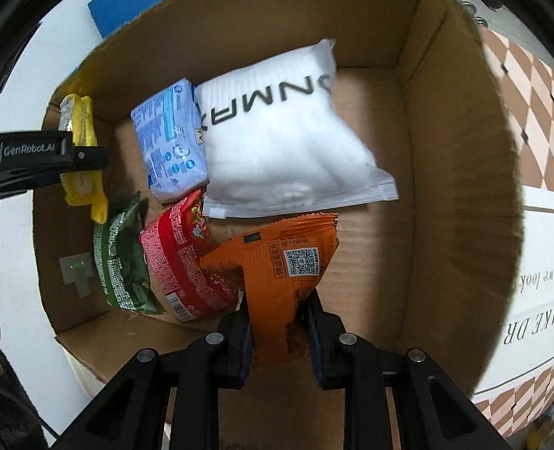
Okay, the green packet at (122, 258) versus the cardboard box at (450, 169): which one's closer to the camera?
the cardboard box

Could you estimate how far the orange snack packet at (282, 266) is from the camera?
roughly 102 mm

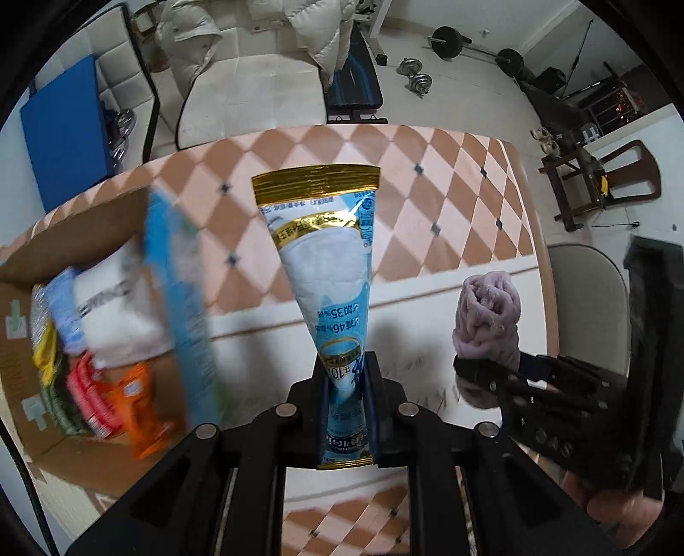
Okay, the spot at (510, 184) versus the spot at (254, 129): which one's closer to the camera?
the spot at (510, 184)

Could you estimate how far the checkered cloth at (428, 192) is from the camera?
roughly 301 mm

